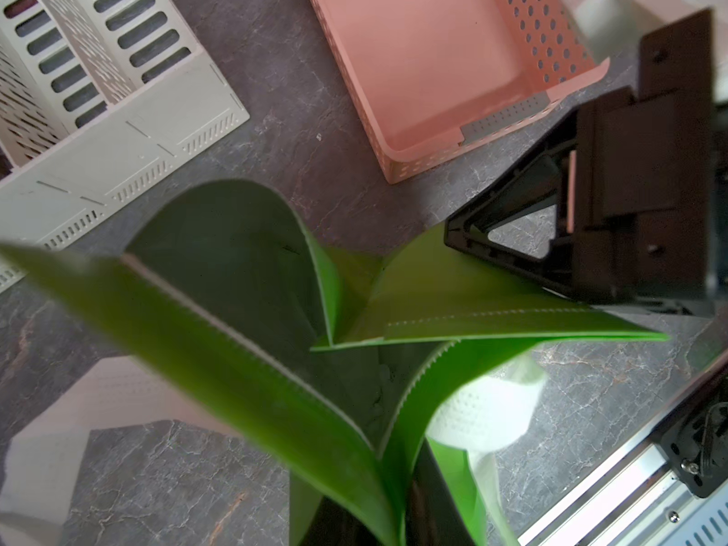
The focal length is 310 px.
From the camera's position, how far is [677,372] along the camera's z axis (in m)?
0.297

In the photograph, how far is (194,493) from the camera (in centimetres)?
30.9

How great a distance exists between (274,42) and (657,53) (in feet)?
1.213

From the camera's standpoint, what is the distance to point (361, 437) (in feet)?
0.265

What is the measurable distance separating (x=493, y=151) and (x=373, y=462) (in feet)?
1.088

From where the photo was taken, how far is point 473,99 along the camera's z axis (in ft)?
1.070

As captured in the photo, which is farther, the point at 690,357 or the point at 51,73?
the point at 51,73

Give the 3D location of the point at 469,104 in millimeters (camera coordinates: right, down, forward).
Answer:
(116, -173, 326)

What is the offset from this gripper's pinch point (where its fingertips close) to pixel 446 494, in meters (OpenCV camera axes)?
(0.011, -0.004, -0.028)

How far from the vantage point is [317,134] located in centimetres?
33.3

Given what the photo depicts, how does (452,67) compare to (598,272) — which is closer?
(598,272)

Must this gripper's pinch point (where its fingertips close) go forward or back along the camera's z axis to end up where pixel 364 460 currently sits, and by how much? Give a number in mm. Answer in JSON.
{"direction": "back", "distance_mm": 22}

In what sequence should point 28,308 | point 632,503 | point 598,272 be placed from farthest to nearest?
point 28,308 > point 632,503 > point 598,272

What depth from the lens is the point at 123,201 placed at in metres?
0.328

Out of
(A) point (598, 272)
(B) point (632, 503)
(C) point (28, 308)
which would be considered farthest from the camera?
(C) point (28, 308)

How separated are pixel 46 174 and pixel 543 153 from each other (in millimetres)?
348

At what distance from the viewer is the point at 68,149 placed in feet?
0.822

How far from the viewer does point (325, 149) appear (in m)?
0.332

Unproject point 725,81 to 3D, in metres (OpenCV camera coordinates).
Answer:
(0.093, -0.046, 0.071)

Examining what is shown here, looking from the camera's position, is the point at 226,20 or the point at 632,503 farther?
the point at 226,20

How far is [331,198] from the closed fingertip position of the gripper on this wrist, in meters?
0.266

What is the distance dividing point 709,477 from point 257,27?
637mm

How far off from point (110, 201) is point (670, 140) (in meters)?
0.409

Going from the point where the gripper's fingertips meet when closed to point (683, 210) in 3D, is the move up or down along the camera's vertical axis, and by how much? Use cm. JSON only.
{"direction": "up", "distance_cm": 6.4}

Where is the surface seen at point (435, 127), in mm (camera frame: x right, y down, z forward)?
(78, -148, 325)

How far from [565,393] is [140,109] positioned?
0.456 m

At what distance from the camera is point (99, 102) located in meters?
0.341
